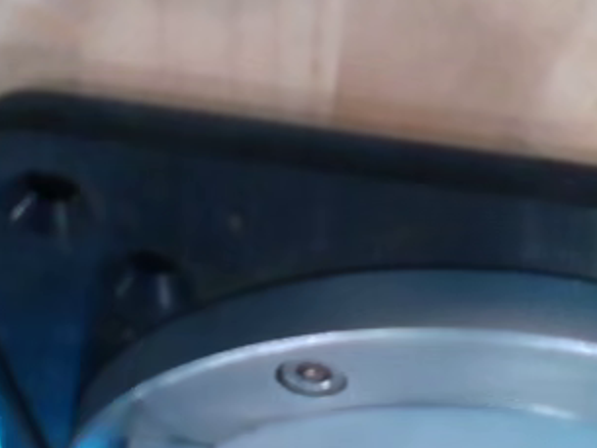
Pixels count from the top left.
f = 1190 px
(1) Camera-to-spot at pixel [433, 139] range?
Solution: Seen from the camera, the spot at pixel [433, 139] lies at a depth of 137 mm.
(2) which one is more distant the spot at pixel [120, 421] or the spot at pixel [261, 49]
Solution: Of the spot at pixel [120, 421] and the spot at pixel [261, 49], the one sitting further away is the spot at pixel [120, 421].
(3) For this image, is the spot at pixel [87, 85] less than 200 mm away from the camera?
Solution: Yes.
